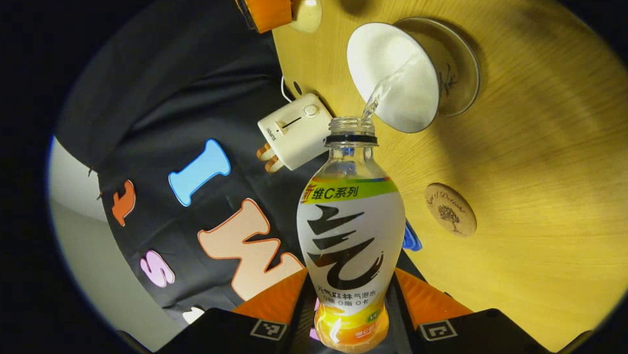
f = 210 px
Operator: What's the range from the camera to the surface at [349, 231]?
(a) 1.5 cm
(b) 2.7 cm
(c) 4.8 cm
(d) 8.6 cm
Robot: (d)
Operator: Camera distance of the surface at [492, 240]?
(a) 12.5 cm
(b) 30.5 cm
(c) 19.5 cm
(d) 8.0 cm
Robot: (c)
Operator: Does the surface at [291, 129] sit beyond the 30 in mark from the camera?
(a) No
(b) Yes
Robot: (a)
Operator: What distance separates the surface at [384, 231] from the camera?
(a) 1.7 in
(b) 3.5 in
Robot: (b)
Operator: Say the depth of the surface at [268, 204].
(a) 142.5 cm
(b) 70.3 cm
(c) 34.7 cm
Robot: (b)
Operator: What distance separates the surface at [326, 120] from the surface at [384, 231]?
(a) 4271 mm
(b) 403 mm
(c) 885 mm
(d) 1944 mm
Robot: (b)
